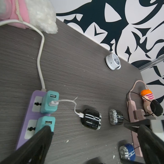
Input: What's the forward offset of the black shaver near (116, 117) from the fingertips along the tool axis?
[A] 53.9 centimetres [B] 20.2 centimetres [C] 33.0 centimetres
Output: B
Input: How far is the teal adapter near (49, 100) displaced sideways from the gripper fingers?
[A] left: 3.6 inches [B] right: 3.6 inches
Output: A
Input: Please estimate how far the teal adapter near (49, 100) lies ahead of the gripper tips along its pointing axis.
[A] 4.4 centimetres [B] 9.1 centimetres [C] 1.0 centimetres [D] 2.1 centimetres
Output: B
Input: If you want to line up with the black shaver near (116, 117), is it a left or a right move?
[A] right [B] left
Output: A
